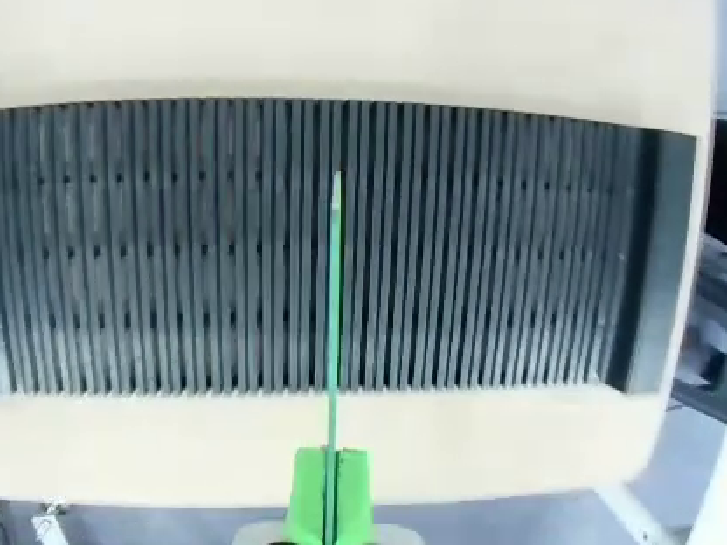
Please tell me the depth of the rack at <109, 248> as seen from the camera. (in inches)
I'd estimate 13in.
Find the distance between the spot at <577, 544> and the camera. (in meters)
1.68m, roughly.
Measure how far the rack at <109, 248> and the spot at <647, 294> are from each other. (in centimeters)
Straight line: 34cm.
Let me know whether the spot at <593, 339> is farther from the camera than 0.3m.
Yep.
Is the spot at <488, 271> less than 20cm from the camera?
Nope.
